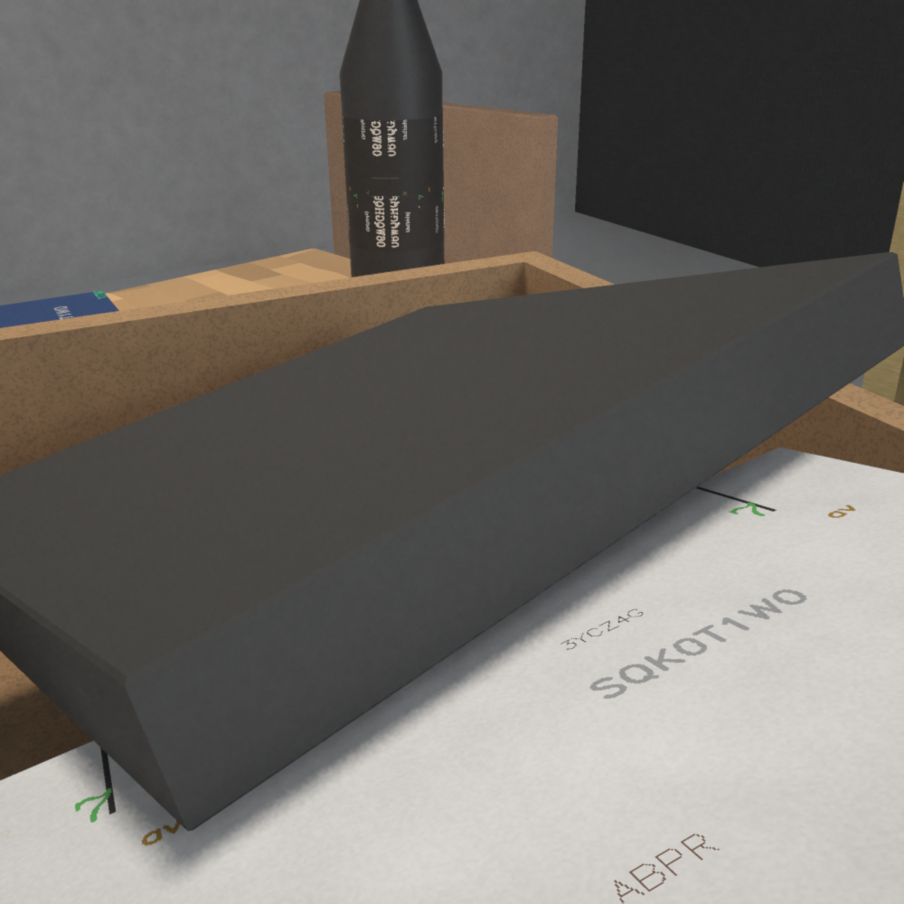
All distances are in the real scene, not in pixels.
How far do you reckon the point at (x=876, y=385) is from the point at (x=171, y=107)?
about 2.89 m
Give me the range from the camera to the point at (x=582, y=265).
about 3.78 m
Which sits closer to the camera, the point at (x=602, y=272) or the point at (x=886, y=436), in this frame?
the point at (x=886, y=436)
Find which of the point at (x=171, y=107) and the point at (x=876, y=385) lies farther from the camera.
the point at (x=171, y=107)
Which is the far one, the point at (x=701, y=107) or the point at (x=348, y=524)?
the point at (x=701, y=107)
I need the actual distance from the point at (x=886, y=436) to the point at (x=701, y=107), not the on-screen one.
about 3.91 m
